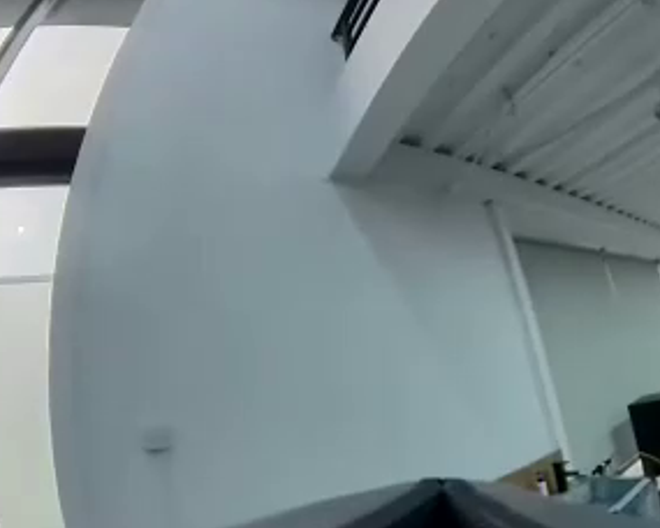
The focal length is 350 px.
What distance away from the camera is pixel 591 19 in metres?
1.137

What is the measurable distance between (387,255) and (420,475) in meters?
1.055

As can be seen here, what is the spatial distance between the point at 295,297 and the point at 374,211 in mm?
640

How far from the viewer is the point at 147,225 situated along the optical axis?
1435mm

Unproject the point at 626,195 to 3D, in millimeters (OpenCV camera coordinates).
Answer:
(2737, -770, 2537)

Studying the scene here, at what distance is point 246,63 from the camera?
6.508 ft

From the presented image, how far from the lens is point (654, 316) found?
288.9 centimetres

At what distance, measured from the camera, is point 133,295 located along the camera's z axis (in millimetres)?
1312

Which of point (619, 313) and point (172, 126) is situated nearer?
point (172, 126)

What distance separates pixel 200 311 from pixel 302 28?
202.2cm

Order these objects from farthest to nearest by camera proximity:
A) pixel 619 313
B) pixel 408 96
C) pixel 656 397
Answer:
pixel 619 313 → pixel 656 397 → pixel 408 96

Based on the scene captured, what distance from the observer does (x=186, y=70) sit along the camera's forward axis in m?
1.825

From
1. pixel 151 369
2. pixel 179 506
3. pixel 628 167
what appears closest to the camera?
pixel 179 506

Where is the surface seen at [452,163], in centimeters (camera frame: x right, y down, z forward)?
(72.8, -64.6, 206.1)

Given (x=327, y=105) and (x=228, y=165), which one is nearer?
(x=228, y=165)

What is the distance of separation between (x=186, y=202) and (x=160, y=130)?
1.346ft

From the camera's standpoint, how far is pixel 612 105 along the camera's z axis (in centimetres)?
157.6

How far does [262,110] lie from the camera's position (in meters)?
1.880

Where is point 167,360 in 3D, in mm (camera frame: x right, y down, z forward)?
(-594, 325, 1254)

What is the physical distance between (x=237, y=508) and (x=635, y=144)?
3.184 meters

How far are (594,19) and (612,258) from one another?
9.293 ft

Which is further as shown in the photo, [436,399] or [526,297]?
[526,297]

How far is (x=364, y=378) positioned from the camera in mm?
1432
